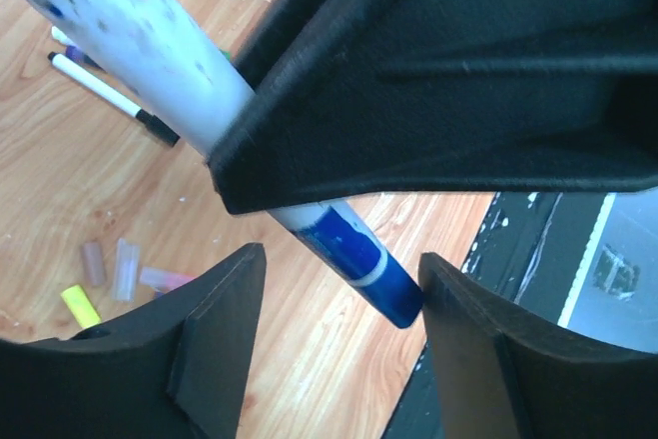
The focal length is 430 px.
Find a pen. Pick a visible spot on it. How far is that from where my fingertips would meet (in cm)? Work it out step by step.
Where the fingertips would meet: at (339, 257), depth ≈ 14.9 cm
Pen: at (58, 63), depth ≈ 30.4 cm
Ahead = object depth - fingertip depth = 30.4 - 14.9 = 15.5 cm
Right of the fingertips ≈ -20.1 cm
Down from the fingertips ≈ -11.8 cm
Total distance = √(ahead² + right² + down²) = √(15.5² + (-20.1)² + (-11.8)²) = 28.0 cm
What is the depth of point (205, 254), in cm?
32.8
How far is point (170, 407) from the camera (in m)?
0.072
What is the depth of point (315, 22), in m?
0.064
